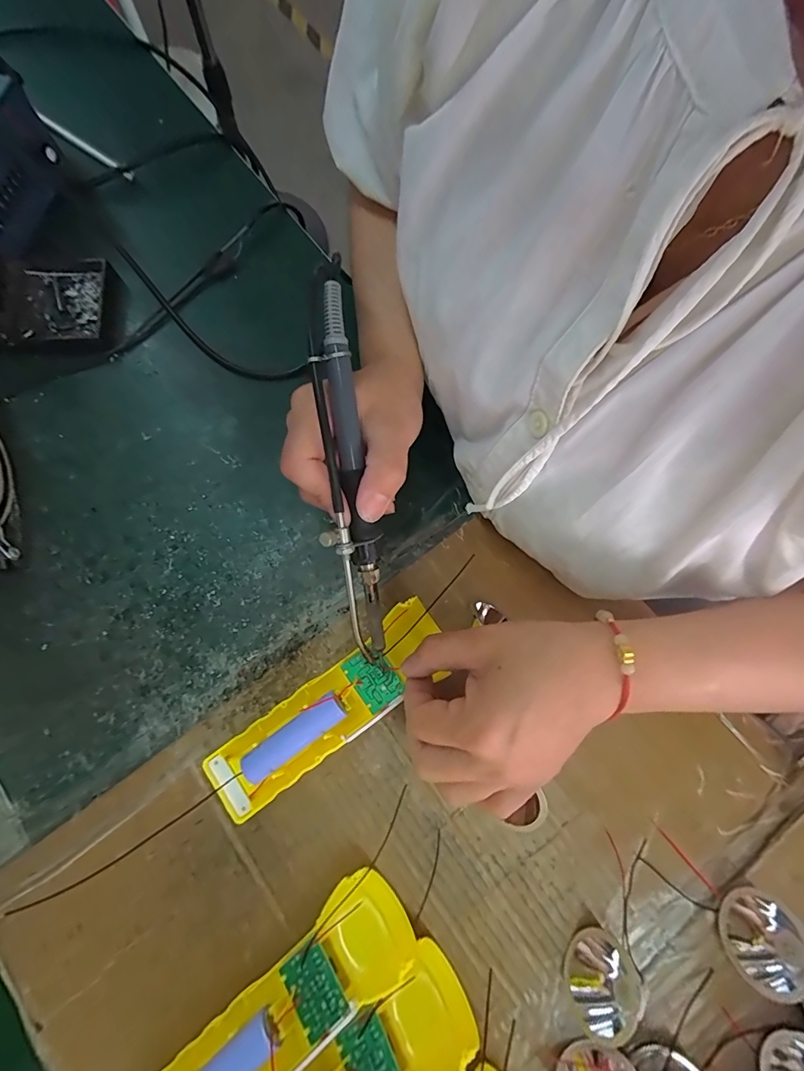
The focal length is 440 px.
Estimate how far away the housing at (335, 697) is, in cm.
26.0
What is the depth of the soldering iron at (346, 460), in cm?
23.1
